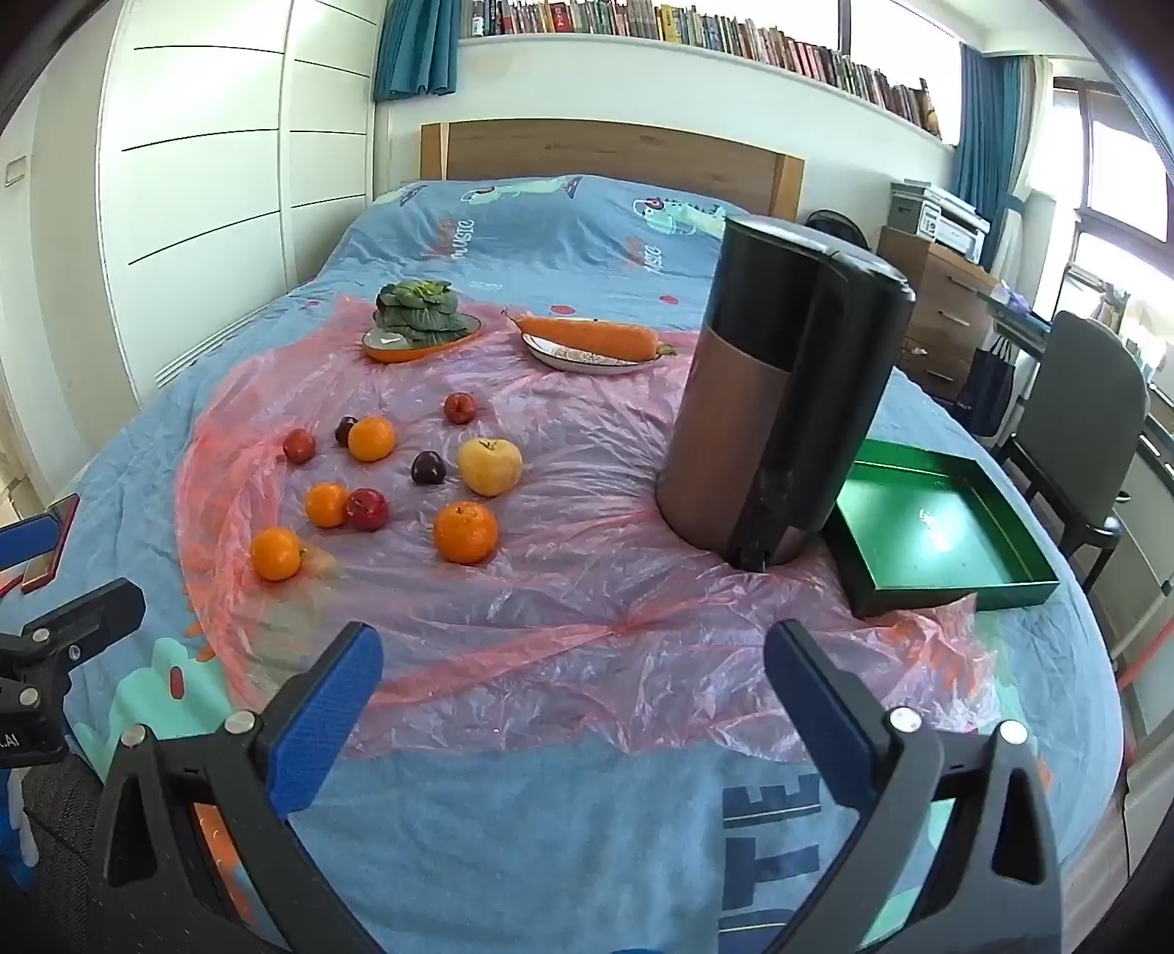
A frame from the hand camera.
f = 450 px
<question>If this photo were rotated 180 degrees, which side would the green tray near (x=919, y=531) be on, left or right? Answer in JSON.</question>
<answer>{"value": "left"}</answer>
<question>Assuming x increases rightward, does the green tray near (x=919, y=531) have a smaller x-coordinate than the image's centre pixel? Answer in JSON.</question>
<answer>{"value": "no"}</answer>
